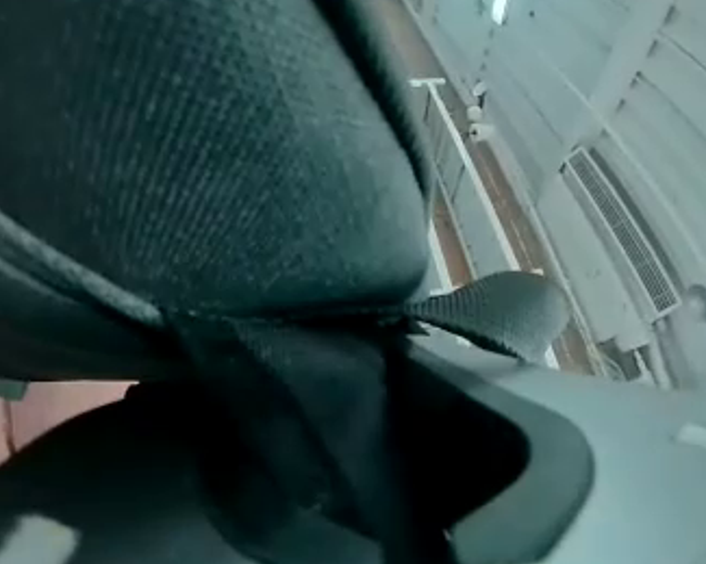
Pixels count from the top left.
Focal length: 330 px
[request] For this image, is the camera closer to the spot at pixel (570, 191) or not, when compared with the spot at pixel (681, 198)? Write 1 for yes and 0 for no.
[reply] 0
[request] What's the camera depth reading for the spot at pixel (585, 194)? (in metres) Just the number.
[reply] 1.90
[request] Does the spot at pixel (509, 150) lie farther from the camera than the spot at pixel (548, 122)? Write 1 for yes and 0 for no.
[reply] 1
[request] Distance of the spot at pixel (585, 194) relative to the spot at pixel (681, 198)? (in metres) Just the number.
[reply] 0.63
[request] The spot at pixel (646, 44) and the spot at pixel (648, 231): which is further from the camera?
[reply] spot at pixel (648, 231)
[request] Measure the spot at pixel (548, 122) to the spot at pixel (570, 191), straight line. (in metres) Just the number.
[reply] 0.94
